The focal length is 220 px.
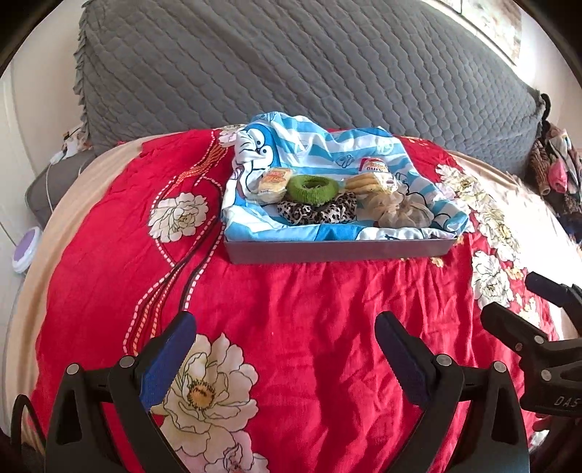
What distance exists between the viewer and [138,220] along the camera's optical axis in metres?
0.261

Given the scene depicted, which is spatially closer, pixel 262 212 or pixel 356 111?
pixel 262 212

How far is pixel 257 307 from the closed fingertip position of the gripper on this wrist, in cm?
9.6

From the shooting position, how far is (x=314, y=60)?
1.411 ft

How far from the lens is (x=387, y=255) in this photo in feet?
0.846

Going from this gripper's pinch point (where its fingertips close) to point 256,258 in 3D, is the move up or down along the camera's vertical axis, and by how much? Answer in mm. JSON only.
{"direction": "up", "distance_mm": 25}

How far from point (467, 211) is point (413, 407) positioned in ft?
1.174

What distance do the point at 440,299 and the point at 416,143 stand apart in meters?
0.459

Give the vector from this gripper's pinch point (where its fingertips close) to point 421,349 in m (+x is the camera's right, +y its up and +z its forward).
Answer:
(0.055, -0.006, -0.057)

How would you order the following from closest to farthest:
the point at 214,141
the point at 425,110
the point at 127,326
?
1. the point at 127,326
2. the point at 214,141
3. the point at 425,110

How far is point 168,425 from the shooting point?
0.434 ft

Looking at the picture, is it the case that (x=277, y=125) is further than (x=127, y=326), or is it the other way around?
(x=277, y=125)

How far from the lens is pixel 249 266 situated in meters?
0.250

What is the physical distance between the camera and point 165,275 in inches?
8.76

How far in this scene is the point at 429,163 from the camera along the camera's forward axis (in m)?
0.415

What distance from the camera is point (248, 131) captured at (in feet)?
1.033

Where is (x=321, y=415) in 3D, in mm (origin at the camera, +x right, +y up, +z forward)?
(28, -142, 153)

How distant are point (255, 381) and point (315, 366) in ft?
0.184

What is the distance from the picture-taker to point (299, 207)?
274mm

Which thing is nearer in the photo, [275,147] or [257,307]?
[257,307]

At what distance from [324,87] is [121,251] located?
59.4 cm

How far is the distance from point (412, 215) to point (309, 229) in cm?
13.5

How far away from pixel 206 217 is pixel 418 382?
28.8cm

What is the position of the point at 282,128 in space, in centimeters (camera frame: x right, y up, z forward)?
(-1.0, 19.3, 32.4)

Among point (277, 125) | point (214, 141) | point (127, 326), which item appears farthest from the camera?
point (214, 141)

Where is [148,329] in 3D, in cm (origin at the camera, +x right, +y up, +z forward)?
(-14.0, -8.0, 18.5)

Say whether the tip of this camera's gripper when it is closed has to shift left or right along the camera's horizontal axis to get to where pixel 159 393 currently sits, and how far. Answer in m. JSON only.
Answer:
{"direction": "left", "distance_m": 0.049}
